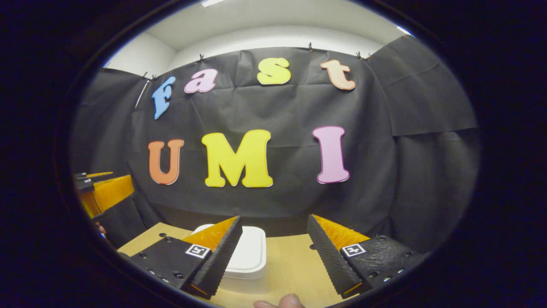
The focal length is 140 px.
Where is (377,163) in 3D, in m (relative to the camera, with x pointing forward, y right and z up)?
(0.573, 0.556, -0.027)

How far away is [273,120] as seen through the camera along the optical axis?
64.4cm

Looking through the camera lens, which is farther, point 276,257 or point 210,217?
point 210,217

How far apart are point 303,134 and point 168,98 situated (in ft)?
3.034

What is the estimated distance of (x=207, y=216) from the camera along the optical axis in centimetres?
60.4

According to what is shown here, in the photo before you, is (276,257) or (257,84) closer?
(276,257)

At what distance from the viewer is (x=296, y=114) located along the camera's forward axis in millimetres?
641

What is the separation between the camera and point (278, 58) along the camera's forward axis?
2.134 ft

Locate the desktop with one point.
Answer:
(295, 267)

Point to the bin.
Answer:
(248, 263)

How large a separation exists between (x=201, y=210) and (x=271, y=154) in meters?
0.500

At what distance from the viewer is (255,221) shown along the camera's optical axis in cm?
61.2

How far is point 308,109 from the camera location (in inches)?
24.93

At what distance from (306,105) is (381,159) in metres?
0.525

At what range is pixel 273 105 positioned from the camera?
0.648m

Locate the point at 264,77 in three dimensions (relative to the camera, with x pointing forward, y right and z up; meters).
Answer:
(0.649, -0.054, 0.530)

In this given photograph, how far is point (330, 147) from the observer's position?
598 millimetres

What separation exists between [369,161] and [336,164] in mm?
204
